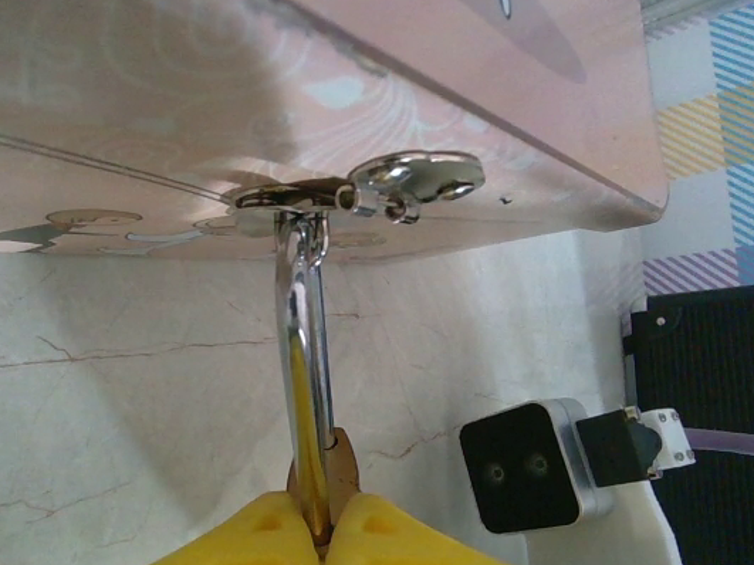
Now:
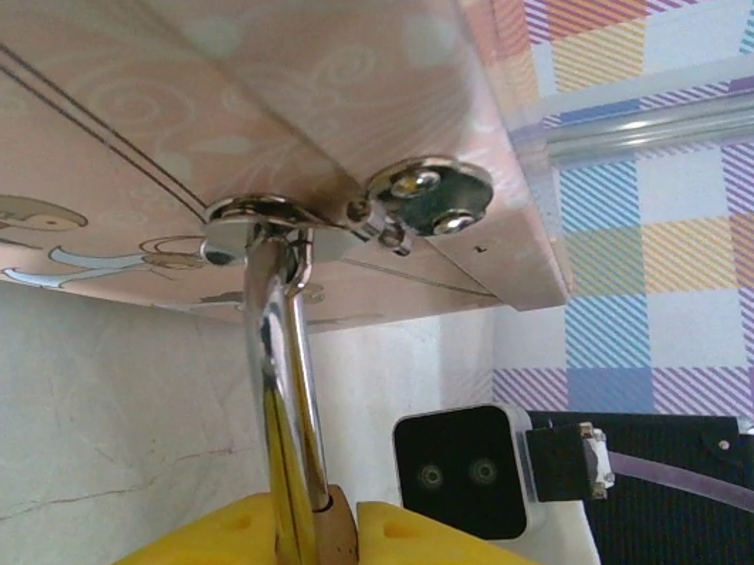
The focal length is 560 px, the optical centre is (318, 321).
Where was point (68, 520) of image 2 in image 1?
[208, 363]
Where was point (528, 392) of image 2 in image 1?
[688, 280]
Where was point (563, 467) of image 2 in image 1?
moved
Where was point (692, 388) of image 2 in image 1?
out of view
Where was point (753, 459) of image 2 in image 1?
out of view
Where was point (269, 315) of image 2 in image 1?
moved
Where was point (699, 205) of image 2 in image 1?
out of view
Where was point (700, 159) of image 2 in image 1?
out of view
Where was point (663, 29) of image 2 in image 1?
out of view
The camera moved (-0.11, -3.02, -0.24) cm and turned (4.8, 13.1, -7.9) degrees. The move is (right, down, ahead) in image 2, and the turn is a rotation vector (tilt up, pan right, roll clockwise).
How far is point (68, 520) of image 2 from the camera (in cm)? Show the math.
Match in image 1: (208, 363)
Lens distortion: small
With the camera's turn undone = (208, 363) rotated by (-4.8, -13.1, 7.9) degrees = (56, 389)
Parallax in y = 389 - 520 = -131 px
Pixels from centre = 389 - 321 = 68 px
Depth = (focal length * move down - pixels from centre * move ahead) / parallax = (560 * (-3.02) - 68 * (-0.24)) / (-131) = (-1691.2 - (-16.32)) / (-131) = -1674.88 / (-131) = 12.8 cm
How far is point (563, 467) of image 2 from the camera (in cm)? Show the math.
Match in image 1: it moved, so can't triangulate
Depth: about 16.9 cm
